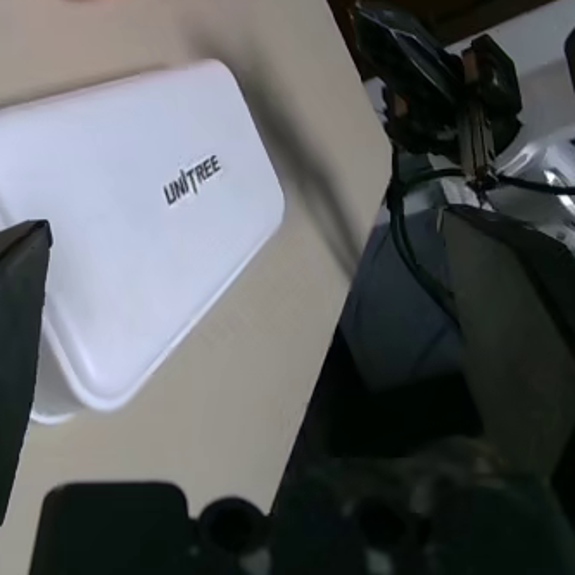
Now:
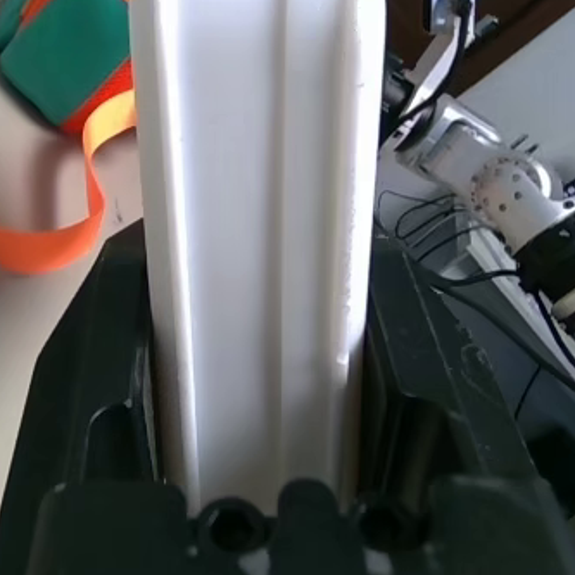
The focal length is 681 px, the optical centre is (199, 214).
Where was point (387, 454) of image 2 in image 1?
on the gripper
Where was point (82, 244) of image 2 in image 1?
out of view
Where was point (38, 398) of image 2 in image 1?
on the gripper
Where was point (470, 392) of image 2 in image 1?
on the gripper
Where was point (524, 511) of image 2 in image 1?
on the gripper
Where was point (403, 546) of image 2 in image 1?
on the gripper
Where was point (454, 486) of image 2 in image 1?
on the gripper
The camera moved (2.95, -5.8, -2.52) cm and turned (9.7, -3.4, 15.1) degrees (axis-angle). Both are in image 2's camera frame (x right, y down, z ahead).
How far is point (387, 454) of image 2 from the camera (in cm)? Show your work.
Same point in image 1: it moves with the camera, so can't triangulate
Depth ~ 8.1 cm
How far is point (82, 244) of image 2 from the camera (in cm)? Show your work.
Same point in image 1: out of view, so can't triangulate
Depth ~ 34.9 cm
